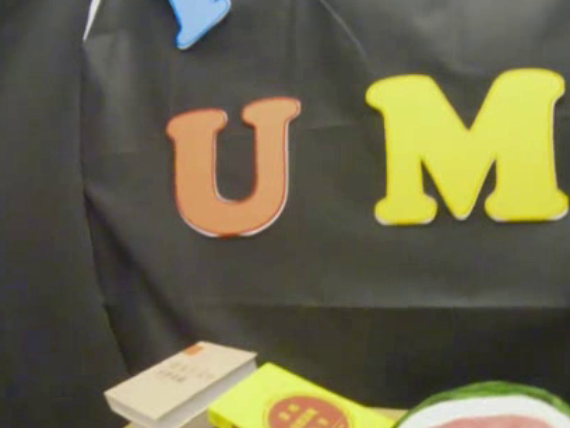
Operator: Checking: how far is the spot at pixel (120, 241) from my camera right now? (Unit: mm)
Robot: 1075 millimeters
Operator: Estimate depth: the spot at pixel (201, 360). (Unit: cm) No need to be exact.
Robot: 81 centimeters
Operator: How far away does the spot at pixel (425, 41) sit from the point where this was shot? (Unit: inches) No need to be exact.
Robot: 29 inches
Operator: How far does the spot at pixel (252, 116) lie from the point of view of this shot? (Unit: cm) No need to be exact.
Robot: 93 centimeters
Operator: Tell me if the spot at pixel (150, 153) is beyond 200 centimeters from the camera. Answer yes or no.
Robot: no
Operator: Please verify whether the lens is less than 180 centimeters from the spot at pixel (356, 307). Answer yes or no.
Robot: yes
